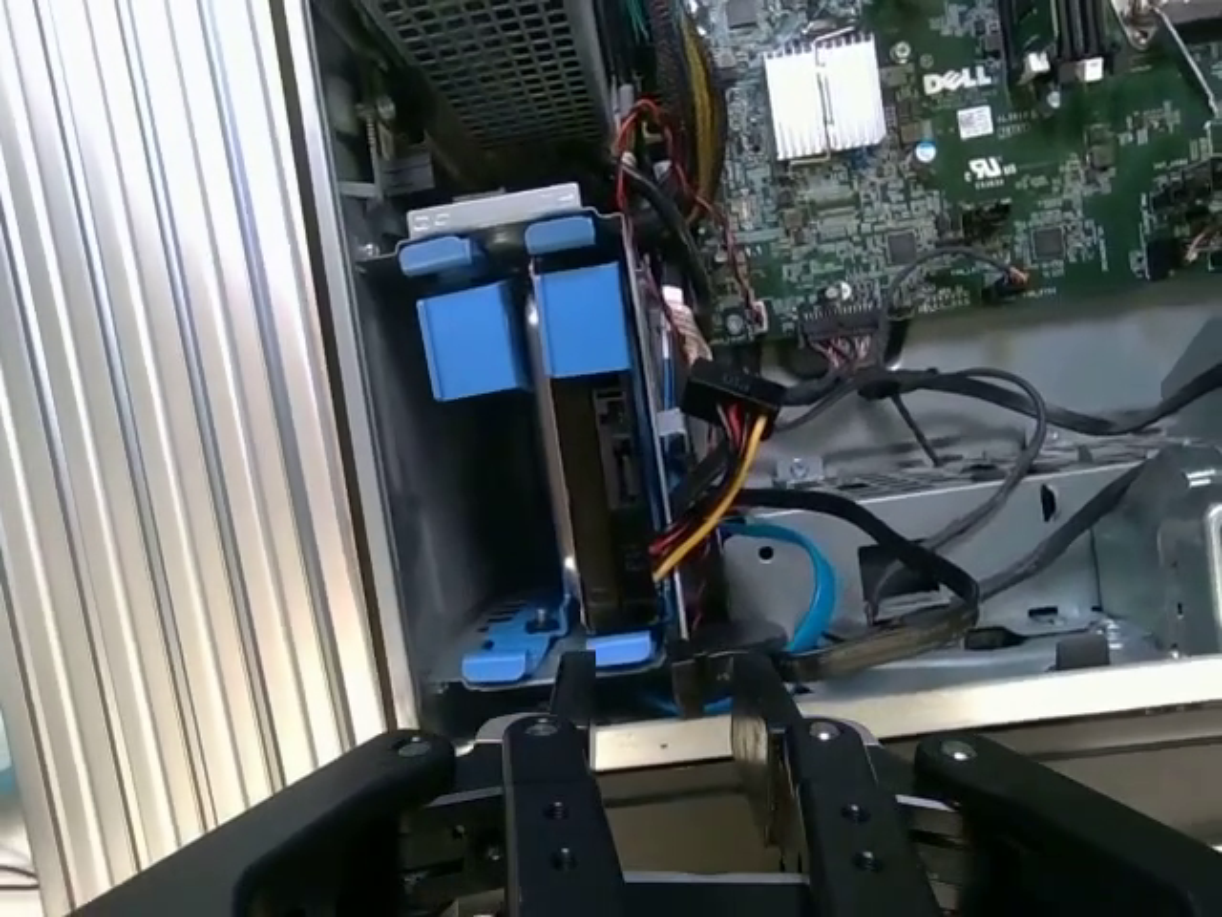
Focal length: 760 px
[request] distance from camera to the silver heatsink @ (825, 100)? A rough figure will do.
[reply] 12 inches
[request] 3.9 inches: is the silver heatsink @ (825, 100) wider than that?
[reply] No
